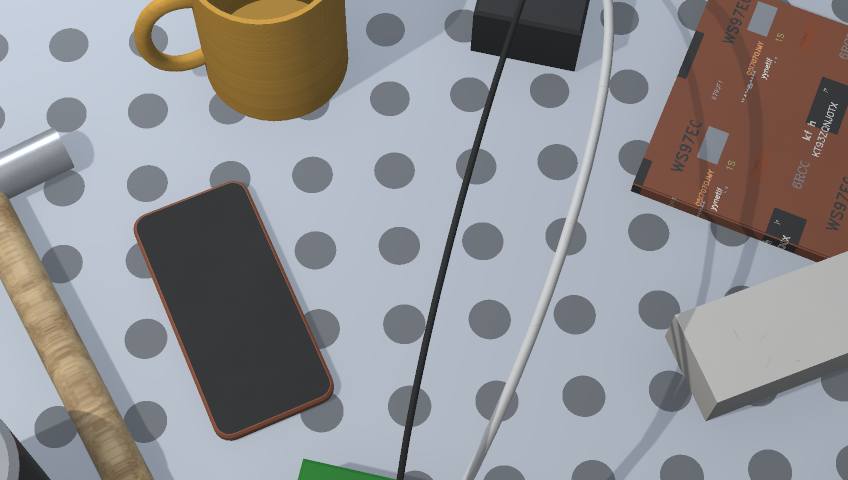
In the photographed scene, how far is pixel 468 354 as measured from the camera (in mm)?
873

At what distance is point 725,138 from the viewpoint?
919 mm

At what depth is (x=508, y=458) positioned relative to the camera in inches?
33.40

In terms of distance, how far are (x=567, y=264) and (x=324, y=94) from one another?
0.18m

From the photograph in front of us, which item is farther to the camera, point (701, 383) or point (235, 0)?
point (235, 0)

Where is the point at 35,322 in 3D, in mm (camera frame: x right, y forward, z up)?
(-218, 851, -46)

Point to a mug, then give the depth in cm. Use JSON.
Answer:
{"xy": [259, 52], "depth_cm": 85.7}

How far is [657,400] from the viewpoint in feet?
2.83

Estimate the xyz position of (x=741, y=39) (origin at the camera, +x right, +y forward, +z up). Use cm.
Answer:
(19.8, 94.8, 12.5)

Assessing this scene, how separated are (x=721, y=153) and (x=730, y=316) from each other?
11.7 cm

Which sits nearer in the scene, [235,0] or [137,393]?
[137,393]

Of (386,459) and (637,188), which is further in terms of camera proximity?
(637,188)

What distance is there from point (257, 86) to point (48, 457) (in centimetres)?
24.4

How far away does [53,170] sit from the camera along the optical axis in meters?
0.90

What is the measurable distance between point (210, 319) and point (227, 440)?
0.07 meters

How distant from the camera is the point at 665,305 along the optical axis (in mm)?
887

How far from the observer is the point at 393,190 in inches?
35.98

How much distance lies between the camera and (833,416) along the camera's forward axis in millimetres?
861
